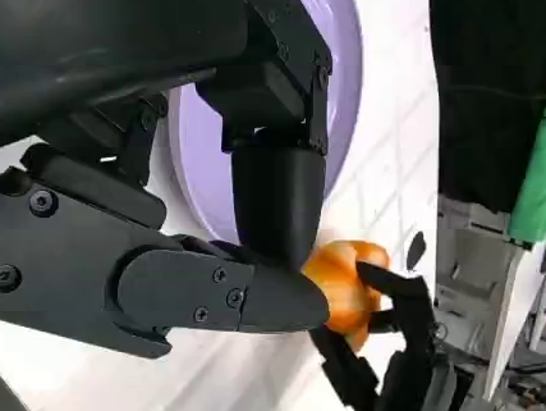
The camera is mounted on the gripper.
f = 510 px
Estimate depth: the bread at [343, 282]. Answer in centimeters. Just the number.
38.7
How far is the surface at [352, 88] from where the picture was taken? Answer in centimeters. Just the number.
37.7
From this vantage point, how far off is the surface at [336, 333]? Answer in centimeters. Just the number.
38.9
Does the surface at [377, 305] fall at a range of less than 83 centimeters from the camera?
Yes.
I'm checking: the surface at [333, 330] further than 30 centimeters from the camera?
Yes.
